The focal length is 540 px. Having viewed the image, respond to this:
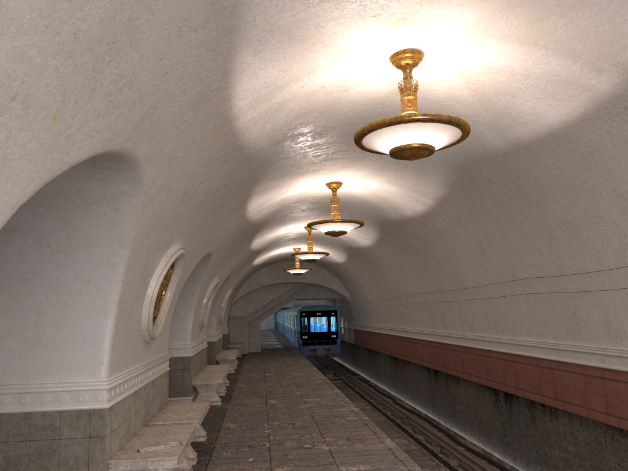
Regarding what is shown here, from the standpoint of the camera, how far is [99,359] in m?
4.88

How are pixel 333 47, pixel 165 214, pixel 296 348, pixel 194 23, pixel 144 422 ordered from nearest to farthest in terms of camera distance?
pixel 194 23
pixel 333 47
pixel 165 214
pixel 144 422
pixel 296 348

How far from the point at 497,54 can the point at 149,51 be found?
3.13m

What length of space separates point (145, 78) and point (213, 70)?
721 millimetres

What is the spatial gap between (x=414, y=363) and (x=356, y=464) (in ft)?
30.9

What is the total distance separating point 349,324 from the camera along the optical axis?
2559cm

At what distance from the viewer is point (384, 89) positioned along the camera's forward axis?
18.3 ft

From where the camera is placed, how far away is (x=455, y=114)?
606 centimetres

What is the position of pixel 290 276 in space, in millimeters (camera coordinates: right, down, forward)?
(-1029, 1778, 23708)

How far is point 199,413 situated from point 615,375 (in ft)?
16.9

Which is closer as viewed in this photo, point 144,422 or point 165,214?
point 165,214

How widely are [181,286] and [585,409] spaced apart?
5.89 meters

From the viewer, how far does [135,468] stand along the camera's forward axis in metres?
4.84

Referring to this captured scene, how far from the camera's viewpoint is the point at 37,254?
184 inches

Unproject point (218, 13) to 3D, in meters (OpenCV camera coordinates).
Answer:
(-0.55, -1.28, 3.14)

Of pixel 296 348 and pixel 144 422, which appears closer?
pixel 144 422

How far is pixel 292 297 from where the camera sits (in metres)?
26.0

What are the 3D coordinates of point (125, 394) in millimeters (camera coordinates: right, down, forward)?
(-1882, 1588, 5428)

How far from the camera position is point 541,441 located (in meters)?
8.45

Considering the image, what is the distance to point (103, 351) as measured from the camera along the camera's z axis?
489 centimetres

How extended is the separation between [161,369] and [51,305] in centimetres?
294

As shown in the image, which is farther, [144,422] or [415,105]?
[144,422]

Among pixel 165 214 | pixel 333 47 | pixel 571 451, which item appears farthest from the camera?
pixel 571 451
